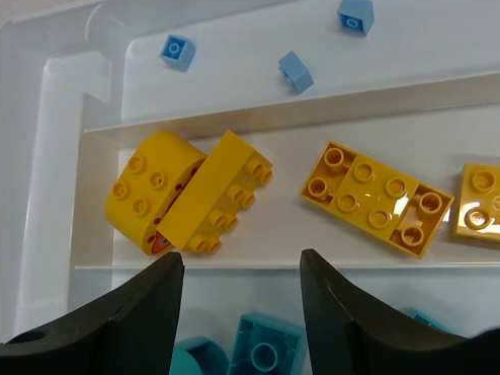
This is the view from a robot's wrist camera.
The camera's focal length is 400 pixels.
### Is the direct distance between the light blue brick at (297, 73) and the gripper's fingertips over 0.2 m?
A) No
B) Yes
A

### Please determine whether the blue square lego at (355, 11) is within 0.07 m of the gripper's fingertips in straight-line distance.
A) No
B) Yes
A

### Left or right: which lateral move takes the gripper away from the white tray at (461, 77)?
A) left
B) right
A

